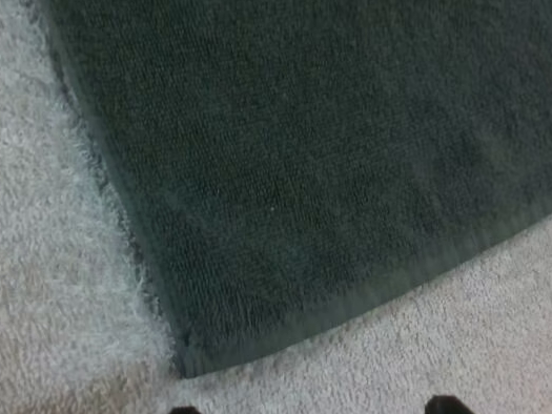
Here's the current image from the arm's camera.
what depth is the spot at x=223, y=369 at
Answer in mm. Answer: 212 millimetres
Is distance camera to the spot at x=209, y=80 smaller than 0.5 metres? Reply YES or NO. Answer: YES
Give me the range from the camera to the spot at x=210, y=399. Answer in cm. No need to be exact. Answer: 21 centimetres
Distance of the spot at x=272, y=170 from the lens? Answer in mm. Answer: 233 millimetres
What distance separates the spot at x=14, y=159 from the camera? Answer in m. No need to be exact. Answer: 0.20 metres
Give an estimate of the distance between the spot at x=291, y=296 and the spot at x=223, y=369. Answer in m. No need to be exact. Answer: 0.04 metres
